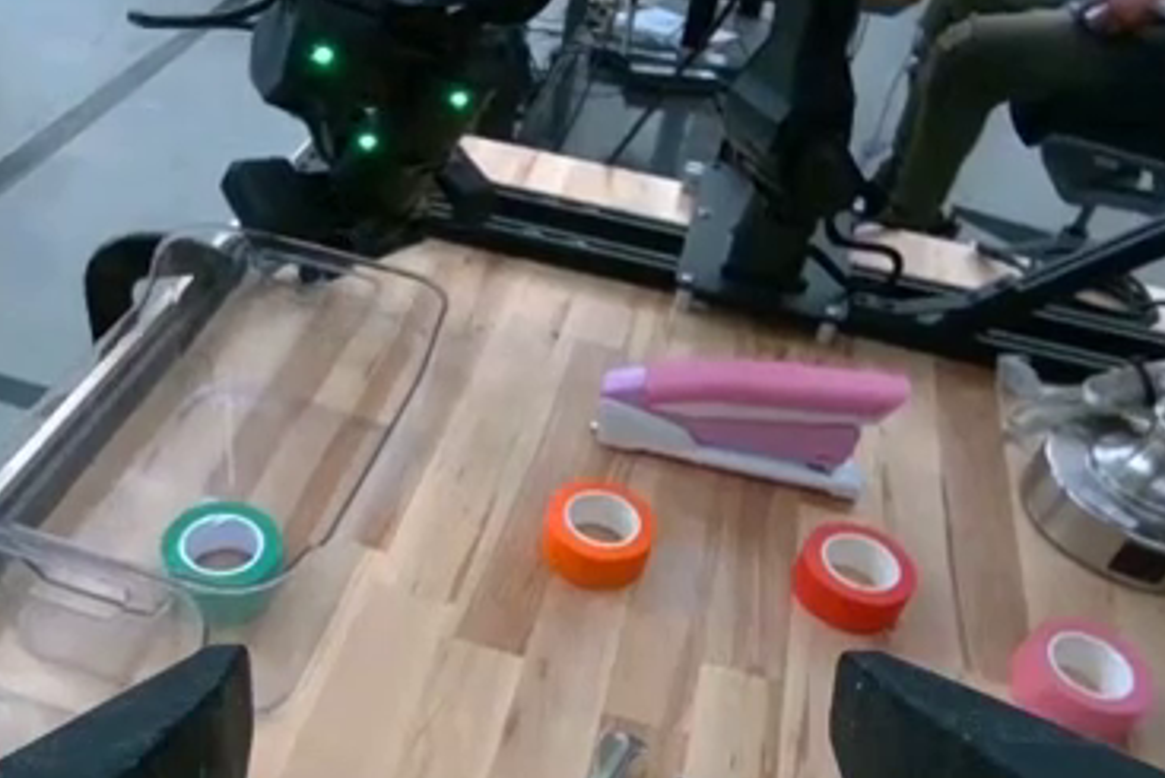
* **gripper opening for the green tape roll at (217, 531):** 57mm.
* **the white inner core at (1087, 658) depth:** 534mm.
